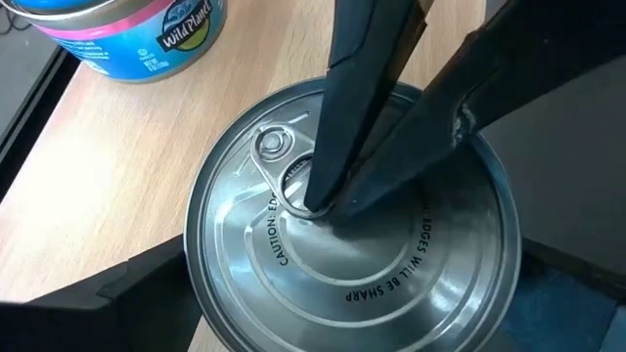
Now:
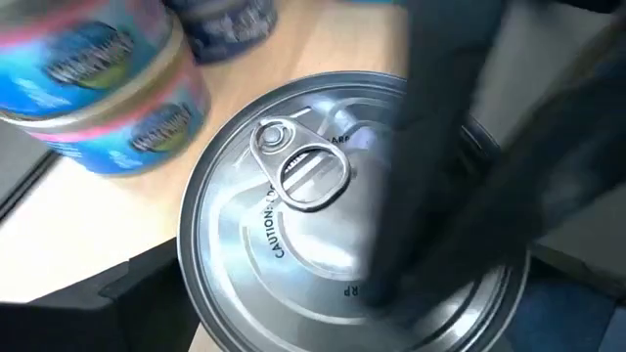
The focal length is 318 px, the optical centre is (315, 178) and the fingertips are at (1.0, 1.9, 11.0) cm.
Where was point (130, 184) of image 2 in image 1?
[156, 90]
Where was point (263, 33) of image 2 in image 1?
out of view
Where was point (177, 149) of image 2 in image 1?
[200, 48]
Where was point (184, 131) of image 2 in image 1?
[206, 27]
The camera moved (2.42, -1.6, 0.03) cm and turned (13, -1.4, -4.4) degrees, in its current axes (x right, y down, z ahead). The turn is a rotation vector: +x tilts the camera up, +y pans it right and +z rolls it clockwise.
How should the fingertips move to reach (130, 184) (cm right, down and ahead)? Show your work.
In image 1: (156, 90)
Lens distortion: small
Corrected for the turn = (156, 90) rotated by (-13, 1.4, 4.4) degrees = (176, 154)
Shift in x = 176 - 130 = 46 px
Pixels from centre = 176 - 315 = -139 px
Depth = (focal length · move right - pixels from centre · move ahead) / shift = (318 · 2.42 - (-139) · 0.03) / 46 = (769.56 - (-4.17)) / 46 = 773.73 / 46 = 16.8 cm
Right of the camera = (x - centre x) · depth / focal length = (130 - 315) · 16.8 / 318 = -9.8 cm
Down from the camera = (y - centre y) · depth / focal length = (184 - 178) · 16.8 / 318 = 0.3 cm
From the fingertips = (right, down, depth) - fingertips = (-9.8, 0.3, 16.8) - (1.0, 1.9, 11.0) = (-10.8, -1.6, 5.8) cm
Is that point where the fingertips would close? no
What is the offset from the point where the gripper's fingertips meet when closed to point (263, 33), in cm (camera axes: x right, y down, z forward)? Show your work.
In image 1: out of view, so can't triangulate
Depth by eye ≈ 20.0 cm
Right of the camera = (x - centre x) · depth / focal length = (263 - 315) · 20.0 / 318 = -3.3 cm
Down from the camera = (y - centre y) · depth / focal length = (33 - 178) · 20.0 / 318 = -9.1 cm
From the fingertips = (right, down, depth) - fingertips = (-3.3, -9.1, 20.0) - (1.0, 1.9, 11.0) = (-4.3, -11.0, 9.0) cm
Is that point where the fingertips would close? no
